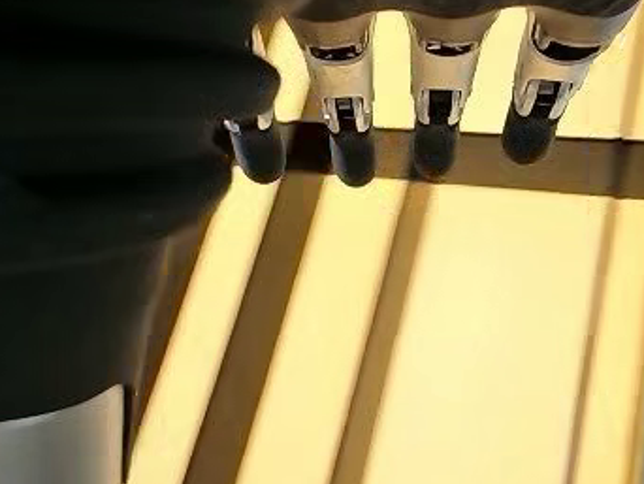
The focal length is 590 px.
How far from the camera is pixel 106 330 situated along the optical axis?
0.065 metres

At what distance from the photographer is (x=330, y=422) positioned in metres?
0.654

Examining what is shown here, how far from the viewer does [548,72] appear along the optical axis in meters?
0.136

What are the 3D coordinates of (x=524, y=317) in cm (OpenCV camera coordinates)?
(21.8, 8.1, 62.9)

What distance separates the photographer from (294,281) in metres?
0.749

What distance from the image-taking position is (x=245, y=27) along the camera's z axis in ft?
0.219

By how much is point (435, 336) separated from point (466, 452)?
5.15 inches

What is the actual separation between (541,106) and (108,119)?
12.2cm

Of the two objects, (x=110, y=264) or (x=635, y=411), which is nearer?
(x=110, y=264)

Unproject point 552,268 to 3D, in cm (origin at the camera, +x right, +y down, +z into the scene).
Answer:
(25.0, 2.9, 64.1)

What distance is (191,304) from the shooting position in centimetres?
79.1

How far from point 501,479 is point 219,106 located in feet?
1.943

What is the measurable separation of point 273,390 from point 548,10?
0.643 metres

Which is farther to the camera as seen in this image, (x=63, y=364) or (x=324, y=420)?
(x=324, y=420)

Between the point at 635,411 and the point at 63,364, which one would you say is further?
the point at 635,411

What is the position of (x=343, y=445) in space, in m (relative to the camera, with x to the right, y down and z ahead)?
(0.023, 0.224, 0.634)

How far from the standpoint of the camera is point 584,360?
0.588 meters

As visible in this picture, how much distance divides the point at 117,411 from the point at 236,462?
654 millimetres

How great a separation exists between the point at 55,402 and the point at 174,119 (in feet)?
0.105

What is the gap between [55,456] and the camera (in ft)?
0.218

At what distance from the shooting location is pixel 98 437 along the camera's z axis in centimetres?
7.0
